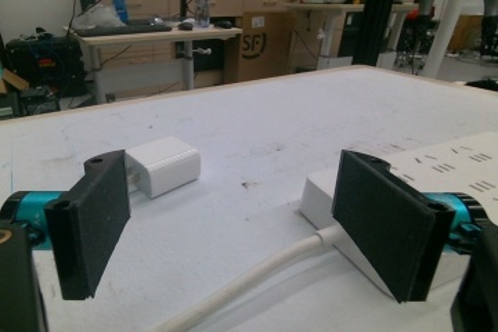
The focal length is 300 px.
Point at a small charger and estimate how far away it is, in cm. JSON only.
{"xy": [162, 162], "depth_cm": 22.8}
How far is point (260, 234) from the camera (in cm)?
20.1
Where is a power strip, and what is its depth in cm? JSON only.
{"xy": [451, 166], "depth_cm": 21.9}
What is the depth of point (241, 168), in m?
0.28
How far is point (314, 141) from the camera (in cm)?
32.3
